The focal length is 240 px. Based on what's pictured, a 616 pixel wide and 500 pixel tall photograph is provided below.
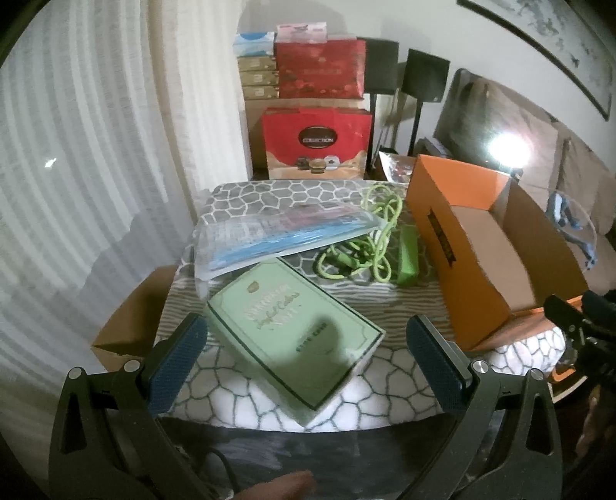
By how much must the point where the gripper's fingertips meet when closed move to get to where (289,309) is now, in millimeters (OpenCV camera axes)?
(-12, 12, 46)

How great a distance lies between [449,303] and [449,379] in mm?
223

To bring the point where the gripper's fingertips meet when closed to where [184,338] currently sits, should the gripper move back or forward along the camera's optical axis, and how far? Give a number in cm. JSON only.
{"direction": "back", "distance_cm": 4.7}

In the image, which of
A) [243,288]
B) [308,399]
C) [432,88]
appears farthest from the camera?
[432,88]

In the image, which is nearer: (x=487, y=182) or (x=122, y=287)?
(x=487, y=182)

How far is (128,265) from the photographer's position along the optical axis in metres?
0.413

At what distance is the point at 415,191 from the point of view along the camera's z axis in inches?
14.03

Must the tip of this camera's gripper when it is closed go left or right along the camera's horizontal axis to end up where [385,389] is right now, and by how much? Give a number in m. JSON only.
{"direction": "right", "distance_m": 0.078}

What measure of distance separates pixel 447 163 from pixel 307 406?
0.413m

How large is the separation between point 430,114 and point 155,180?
4.054 ft

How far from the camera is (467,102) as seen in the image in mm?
775

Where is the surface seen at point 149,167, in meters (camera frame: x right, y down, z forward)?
(-0.296, -0.152, 0.360)

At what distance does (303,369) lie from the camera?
144 millimetres

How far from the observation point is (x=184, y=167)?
0.400 meters

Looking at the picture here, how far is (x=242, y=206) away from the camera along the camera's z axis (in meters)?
0.395

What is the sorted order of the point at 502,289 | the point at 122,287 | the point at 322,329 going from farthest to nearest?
the point at 122,287 → the point at 502,289 → the point at 322,329

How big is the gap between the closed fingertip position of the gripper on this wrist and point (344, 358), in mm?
52

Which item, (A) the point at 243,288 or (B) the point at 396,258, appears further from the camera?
(B) the point at 396,258

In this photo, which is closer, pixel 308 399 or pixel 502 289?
pixel 308 399

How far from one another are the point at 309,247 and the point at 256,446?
0.683 ft

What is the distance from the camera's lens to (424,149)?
1.036 m

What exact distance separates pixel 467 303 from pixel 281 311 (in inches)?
7.56

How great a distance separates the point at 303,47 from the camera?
536 mm

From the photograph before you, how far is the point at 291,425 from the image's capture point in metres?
0.175

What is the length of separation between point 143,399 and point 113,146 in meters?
0.443

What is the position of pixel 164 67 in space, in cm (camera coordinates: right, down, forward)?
(-23.2, -29.6, 25.2)

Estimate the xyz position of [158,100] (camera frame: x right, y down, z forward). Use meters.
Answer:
(-0.263, -0.262, 0.302)
